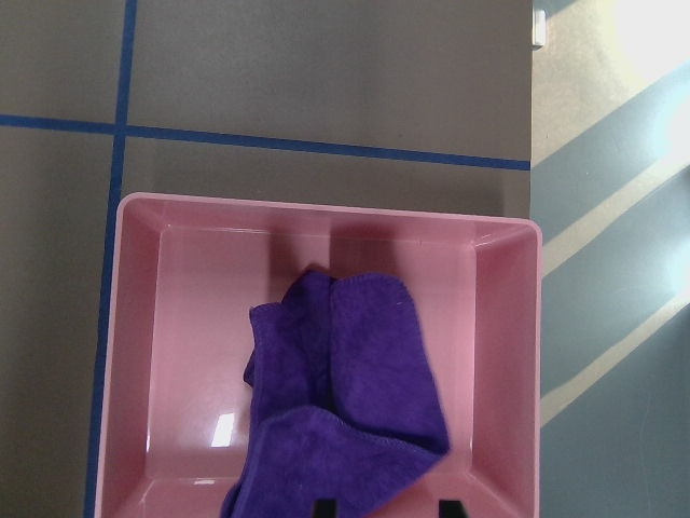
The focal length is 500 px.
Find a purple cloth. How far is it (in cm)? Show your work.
Position in the image: (348, 426)
Edge pixels: (253, 394), (437, 394)
Size in the image = 437 - 253 = 184 px
Actual size ≈ 15.1 cm
Distance from the camera = focal length · actual size / size in the image = 500 · 15.1 / 184 = 41.0 cm
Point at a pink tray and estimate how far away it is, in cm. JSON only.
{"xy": [199, 259], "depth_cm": 45.0}
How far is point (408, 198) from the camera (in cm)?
49.0
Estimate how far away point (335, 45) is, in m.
0.488
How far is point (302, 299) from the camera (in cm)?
44.0
